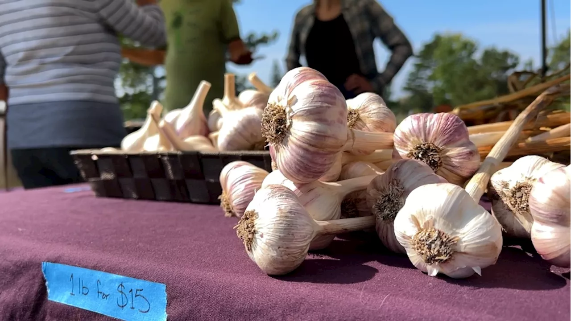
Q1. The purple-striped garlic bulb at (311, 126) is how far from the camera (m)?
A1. 0.372

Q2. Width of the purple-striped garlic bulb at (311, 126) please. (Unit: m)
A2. 0.053

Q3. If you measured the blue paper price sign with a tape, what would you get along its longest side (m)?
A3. 0.078

